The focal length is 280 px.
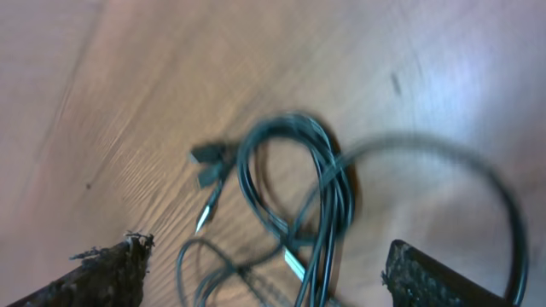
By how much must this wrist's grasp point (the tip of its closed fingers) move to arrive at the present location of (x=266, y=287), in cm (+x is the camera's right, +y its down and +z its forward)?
(-0.3, 7.3, 12.4)

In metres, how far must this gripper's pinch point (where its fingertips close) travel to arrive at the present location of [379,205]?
0.095

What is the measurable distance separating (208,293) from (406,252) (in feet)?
0.755

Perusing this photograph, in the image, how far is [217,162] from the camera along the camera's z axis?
0.797ft

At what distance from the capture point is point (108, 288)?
0.235 ft

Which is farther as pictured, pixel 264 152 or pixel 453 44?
pixel 264 152

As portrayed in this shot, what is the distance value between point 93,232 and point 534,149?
496 millimetres

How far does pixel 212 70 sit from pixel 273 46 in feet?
0.216

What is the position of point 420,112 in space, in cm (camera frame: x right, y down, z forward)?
(8.0, -2.2, 14.8)

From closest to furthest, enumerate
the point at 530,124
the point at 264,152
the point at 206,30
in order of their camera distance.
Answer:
the point at 530,124 → the point at 264,152 → the point at 206,30

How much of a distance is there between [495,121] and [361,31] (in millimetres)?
85

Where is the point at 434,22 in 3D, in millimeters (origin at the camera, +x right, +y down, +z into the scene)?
(85, -67, 141)

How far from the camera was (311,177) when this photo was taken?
0.620ft

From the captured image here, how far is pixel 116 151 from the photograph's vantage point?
0.353 meters

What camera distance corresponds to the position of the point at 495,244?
0.133 metres

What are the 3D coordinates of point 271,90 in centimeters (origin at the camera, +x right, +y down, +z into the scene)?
(0.1, -4.5, 20.4)

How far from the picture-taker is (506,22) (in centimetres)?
12.5

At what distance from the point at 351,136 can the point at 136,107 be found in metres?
0.254

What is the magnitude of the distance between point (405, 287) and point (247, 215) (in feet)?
0.510

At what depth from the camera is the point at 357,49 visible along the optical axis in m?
0.165

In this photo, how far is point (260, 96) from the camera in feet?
0.691

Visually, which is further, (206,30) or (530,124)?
(206,30)

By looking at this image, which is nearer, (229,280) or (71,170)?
(229,280)

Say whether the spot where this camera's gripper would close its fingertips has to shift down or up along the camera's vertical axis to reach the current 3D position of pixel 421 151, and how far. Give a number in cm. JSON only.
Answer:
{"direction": "up", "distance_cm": 3.5}

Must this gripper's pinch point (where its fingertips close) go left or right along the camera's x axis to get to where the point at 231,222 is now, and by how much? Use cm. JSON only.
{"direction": "left", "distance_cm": 3.3}

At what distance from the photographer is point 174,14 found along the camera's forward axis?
0.872 ft

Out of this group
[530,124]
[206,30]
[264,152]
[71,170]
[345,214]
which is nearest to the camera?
[530,124]
